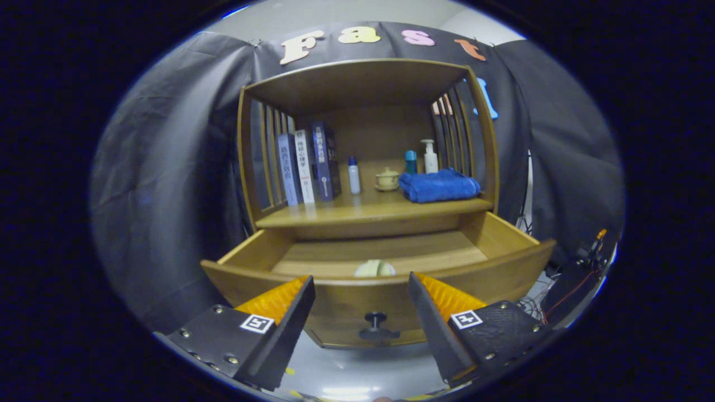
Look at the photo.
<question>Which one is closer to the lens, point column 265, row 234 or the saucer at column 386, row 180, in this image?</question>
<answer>point column 265, row 234</answer>
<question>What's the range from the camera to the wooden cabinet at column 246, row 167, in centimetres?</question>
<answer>33.5</answer>
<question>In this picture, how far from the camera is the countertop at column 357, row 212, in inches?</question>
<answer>15.2</answer>
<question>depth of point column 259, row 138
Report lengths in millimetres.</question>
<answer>690</answer>
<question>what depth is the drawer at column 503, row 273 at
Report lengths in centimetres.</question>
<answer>15.6</answer>
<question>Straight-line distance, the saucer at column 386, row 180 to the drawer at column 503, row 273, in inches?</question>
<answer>18.0</answer>
